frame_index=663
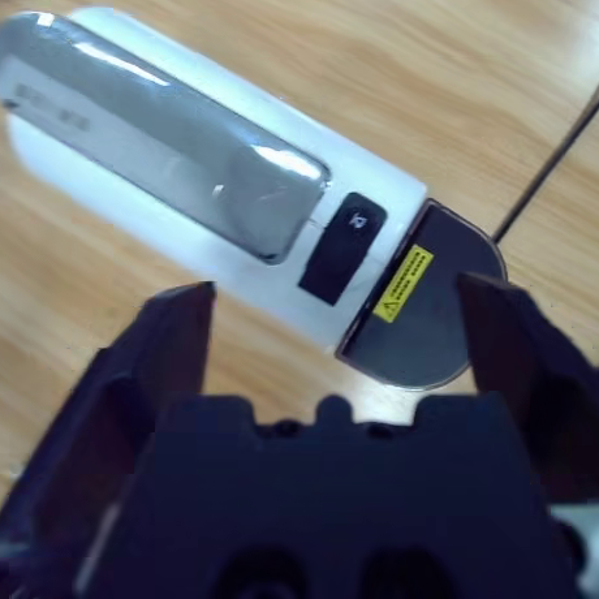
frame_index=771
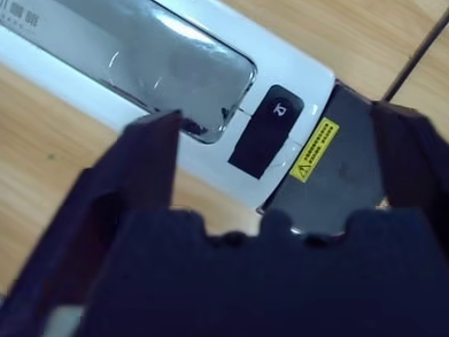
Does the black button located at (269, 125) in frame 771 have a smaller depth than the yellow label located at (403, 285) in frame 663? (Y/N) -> Y.
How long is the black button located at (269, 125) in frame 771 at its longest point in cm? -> 4.8 centimetres.
